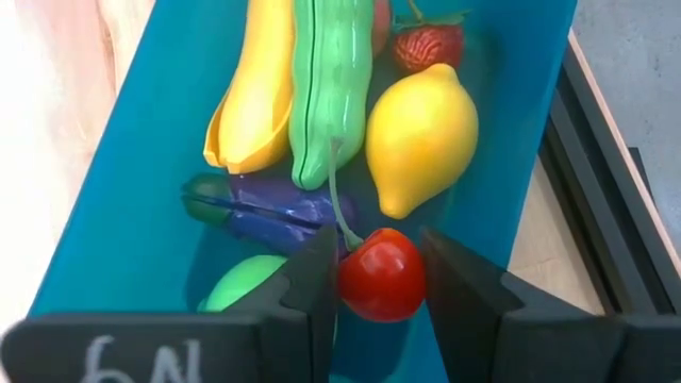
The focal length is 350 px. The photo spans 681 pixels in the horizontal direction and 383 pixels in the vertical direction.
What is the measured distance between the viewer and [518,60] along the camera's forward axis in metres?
0.130

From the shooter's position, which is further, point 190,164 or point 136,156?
point 190,164

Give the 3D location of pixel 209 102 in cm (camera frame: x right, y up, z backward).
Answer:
(-5.6, 3.8, -14.8)

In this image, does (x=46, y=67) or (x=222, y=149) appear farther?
(x=46, y=67)

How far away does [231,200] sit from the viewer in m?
0.142

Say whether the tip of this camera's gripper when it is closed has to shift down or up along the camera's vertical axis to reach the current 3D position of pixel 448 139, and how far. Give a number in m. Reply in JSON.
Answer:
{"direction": "up", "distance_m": 0.037}

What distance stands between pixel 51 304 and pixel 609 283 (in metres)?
0.207

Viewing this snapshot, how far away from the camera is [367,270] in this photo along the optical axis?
9.7 cm

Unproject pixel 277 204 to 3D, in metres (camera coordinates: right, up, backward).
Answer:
(-0.025, -0.006, -0.136)

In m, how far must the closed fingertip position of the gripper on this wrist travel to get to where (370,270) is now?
0.013

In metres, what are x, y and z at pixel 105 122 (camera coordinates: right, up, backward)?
(-0.125, 0.036, -0.182)

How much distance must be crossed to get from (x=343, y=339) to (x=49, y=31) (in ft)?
0.762

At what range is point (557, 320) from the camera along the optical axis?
0.153ft

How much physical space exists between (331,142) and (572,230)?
0.372ft

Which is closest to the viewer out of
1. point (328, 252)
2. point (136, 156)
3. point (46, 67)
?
point (328, 252)

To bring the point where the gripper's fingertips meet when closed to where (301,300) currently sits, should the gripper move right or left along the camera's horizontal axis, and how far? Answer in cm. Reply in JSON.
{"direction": "left", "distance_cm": 1.7}

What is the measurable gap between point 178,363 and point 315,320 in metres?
0.029

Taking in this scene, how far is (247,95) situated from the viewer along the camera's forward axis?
0.431 ft

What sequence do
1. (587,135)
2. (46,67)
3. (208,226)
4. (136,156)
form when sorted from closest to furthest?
(136,156) < (587,135) < (208,226) < (46,67)

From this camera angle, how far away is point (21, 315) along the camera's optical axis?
0.172 meters

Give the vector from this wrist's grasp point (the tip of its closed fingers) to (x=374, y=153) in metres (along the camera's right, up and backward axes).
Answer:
(0.003, 0.033, -0.025)

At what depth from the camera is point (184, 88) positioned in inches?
5.27

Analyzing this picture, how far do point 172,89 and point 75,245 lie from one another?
6.3cm

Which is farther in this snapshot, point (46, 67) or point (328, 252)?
point (46, 67)

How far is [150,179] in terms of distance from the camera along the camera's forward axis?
0.132 metres

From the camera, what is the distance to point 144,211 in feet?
0.437

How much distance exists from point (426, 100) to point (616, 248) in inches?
3.88
